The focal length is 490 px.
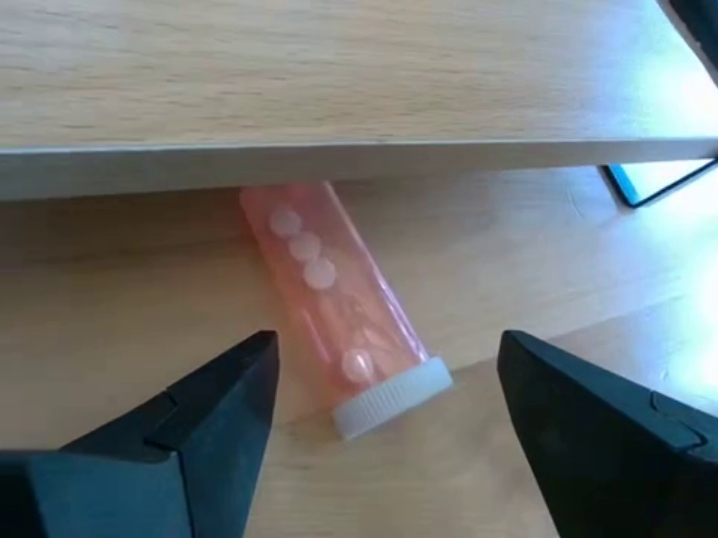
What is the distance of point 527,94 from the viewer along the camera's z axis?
134 millimetres

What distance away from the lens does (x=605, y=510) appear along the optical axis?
67 millimetres

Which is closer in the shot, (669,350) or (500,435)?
(500,435)

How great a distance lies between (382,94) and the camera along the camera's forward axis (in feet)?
0.354

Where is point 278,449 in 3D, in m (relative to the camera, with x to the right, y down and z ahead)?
(-0.020, 0.044, 0.118)

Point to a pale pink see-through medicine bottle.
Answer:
(332, 299)

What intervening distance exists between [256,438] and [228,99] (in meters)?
0.064

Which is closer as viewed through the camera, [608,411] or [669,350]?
[608,411]

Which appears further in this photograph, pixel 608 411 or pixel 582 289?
pixel 582 289

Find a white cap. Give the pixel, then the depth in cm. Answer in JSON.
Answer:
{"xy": [389, 402], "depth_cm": 12.0}

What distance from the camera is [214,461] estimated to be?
69 mm

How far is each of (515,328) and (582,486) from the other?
104 millimetres

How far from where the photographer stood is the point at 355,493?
121mm

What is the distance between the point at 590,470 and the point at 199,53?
0.097m

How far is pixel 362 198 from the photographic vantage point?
0.170 metres

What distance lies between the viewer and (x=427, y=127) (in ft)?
0.357

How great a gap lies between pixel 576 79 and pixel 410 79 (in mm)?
65

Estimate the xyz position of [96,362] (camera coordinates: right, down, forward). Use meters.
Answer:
(-0.059, 0.021, 0.105)

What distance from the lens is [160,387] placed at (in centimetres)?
11.0
